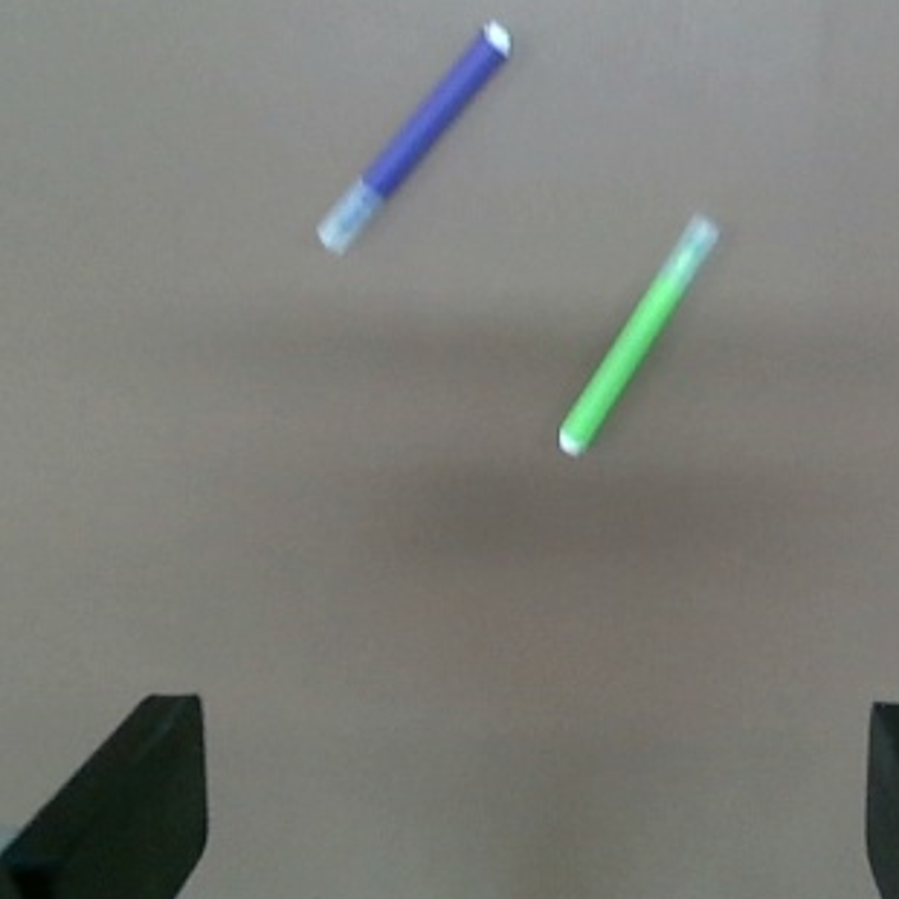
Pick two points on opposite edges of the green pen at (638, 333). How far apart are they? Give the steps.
Actual size ≈ 13.5 cm
Edges: (564, 452), (710, 221)
Size in pixels = √((710 - 564)² + (452 - 221)²) = 273 px
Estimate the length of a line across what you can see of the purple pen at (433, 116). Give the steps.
Actual size ≈ 13.6 cm
Edges: (325, 245), (507, 30)
Size in pixels = √((507 - 325)² + (245 - 30)²) = 282 px
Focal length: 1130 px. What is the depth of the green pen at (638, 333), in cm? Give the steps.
Distance from the camera = focal length × actual size / size in pixels = 1130 × 13.5 / 273 = 55.9 cm
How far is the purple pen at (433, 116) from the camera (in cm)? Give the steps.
Distance from the camera = focal length × actual size / size in pixels = 1130 × 13.6 / 282 = 54.5 cm
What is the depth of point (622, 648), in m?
0.59
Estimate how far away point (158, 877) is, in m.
0.14
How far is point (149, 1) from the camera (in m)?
0.52
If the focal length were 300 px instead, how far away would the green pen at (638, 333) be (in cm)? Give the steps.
Distance from the camera = focal length × actual size / size in pixels = 300 × 13.5 / 273 = 14.8 cm
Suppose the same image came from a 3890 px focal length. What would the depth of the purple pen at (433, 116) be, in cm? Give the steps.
Distance from the camera = focal length × actual size / size in pixels = 3890 × 13.6 / 282 = 187.6 cm
